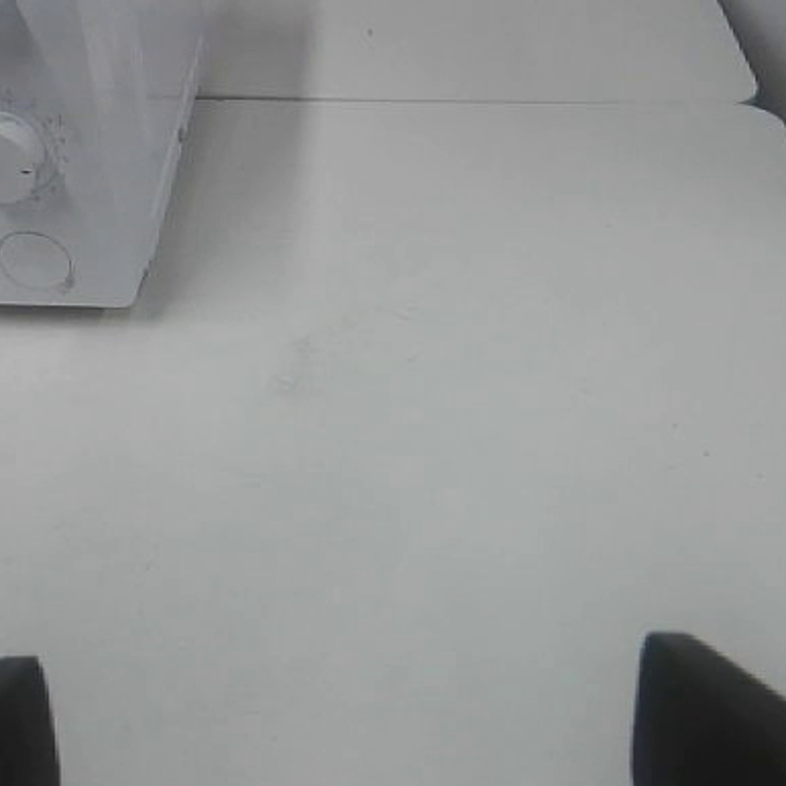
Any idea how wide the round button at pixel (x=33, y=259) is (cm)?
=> Something like 3.5 centimetres.
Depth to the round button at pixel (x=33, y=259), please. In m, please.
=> It's about 0.506 metres away.
